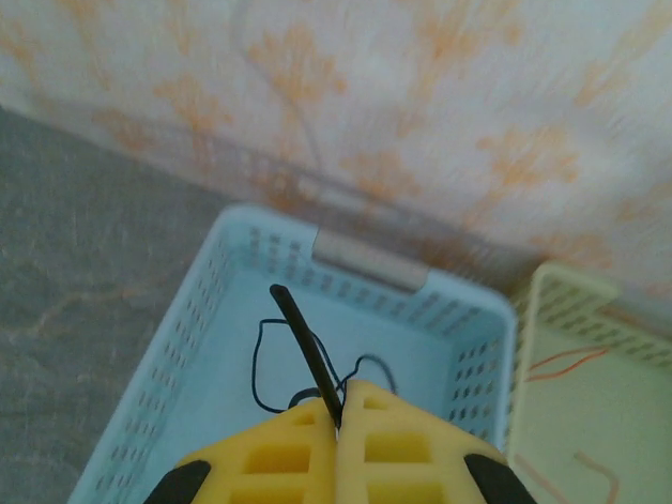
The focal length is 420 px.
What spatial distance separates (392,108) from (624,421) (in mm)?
321

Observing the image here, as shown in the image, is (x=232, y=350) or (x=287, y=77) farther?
(x=232, y=350)

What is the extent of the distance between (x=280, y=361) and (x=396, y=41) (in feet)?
0.76

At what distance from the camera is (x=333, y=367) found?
0.33 metres

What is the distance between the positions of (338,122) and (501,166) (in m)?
0.10

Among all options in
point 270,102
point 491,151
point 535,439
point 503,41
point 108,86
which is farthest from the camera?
point 535,439

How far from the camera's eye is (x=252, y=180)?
13.71 inches

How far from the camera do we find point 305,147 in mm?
293

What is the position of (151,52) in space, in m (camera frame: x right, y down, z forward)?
(-0.117, -0.127, 0.265)

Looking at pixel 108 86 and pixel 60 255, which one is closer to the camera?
pixel 108 86

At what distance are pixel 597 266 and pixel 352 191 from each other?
18.4cm

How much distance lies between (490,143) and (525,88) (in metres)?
0.04

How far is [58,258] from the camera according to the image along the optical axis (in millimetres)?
329

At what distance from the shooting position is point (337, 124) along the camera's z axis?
0.27 metres

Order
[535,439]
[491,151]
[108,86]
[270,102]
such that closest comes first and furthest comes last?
[491,151] → [270,102] → [108,86] → [535,439]

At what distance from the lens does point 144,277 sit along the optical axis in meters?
0.33

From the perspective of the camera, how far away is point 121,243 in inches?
13.49

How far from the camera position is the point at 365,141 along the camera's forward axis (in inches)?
10.63

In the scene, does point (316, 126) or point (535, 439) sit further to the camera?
point (535, 439)

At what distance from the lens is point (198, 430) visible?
29.1 centimetres

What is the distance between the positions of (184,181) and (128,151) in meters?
0.06

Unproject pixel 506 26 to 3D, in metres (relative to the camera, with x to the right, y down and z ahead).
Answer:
(0.074, -0.098, 0.182)

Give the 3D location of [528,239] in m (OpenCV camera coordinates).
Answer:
(0.136, -0.009, 0.299)
